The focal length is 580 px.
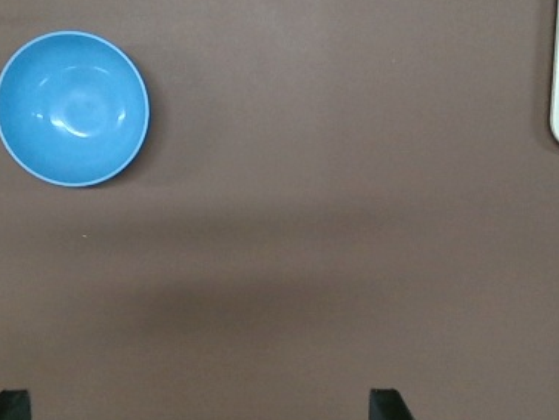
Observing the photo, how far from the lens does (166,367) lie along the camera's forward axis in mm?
591

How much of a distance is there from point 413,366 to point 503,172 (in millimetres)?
219

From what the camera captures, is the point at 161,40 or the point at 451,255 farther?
the point at 451,255

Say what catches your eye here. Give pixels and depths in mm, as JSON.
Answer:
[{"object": "blue bowl", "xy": [71, 108], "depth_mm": 525}]

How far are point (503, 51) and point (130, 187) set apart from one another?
0.386 meters

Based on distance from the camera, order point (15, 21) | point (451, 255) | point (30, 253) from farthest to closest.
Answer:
point (451, 255)
point (30, 253)
point (15, 21)

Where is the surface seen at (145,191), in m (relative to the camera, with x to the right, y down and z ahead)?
(-0.132, -0.018, 0.557)

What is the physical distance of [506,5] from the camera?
55.5 centimetres

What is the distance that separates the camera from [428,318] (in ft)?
1.986

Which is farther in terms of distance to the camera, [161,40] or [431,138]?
[431,138]

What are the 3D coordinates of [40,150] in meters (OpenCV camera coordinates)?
(-0.221, -0.055, 0.512)

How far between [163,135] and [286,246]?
0.537 ft

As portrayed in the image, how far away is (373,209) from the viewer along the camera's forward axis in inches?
22.81

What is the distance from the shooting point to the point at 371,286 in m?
0.594

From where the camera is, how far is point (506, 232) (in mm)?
596

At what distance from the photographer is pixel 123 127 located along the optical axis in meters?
0.526

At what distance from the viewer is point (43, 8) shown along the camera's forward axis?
51.8 centimetres

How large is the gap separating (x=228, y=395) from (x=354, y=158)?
0.906 ft
